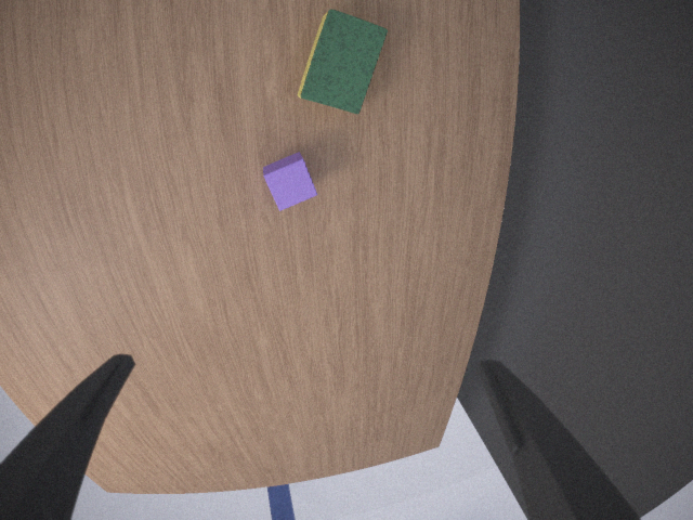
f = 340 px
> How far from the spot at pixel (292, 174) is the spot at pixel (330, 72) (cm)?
12.9
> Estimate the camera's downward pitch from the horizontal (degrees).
57
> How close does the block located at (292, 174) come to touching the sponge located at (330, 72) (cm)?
6.8
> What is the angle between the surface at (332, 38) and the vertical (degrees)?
90
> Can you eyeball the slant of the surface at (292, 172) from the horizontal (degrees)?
0
